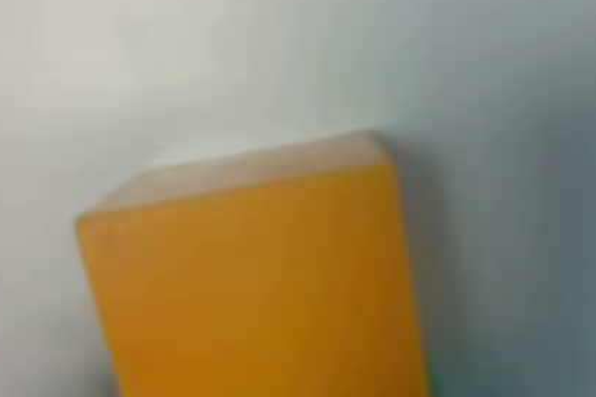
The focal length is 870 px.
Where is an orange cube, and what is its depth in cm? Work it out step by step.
Position in the image: (250, 274)
Edges: (109, 347), (410, 286)
Size in the image = √((410 - 109)² + (347 - 286)²) = 307 px
Physical size ≈ 4.0 cm
Depth = focal length · physical size / size in the image = 870 · 4.0 / 307 = 11.3 cm
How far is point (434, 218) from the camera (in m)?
0.16
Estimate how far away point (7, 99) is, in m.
0.14
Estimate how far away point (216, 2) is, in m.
0.14
